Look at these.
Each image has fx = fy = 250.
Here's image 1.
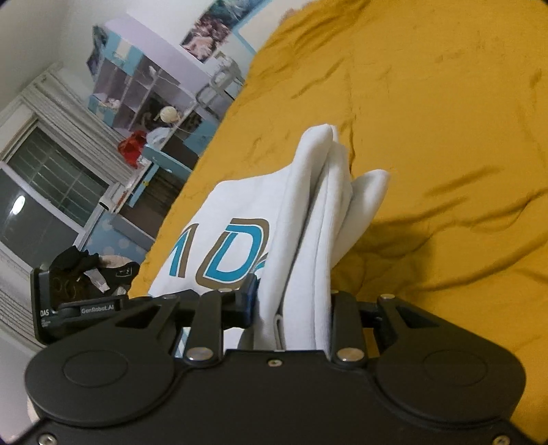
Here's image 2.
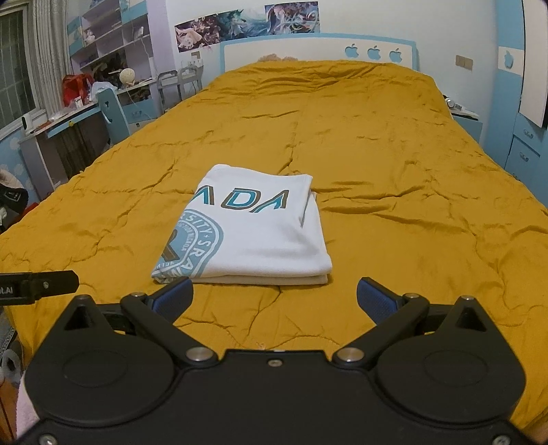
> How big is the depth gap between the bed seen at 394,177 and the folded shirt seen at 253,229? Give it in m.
The gap is 0.14 metres.
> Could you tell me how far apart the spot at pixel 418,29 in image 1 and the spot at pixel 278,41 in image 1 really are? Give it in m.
I'd say 0.90 metres.
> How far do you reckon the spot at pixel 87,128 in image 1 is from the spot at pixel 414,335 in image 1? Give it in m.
Best guess: 2.93 metres.
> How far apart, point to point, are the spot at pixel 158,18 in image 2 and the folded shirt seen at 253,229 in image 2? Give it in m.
It's about 2.20 metres.
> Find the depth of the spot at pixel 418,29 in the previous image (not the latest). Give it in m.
0.45 metres from the camera.
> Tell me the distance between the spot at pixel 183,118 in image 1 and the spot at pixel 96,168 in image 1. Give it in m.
~1.28 metres
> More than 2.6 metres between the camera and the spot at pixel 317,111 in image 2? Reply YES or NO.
NO
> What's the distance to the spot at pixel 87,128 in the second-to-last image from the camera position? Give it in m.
About 1.97 metres.
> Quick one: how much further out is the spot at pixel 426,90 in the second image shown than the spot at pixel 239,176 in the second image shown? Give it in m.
The spot at pixel 426,90 in the second image shown is 0.67 metres farther back.
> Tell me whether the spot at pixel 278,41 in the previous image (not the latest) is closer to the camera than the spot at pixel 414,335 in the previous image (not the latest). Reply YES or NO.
NO
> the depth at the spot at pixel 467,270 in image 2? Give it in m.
About 0.29 metres.
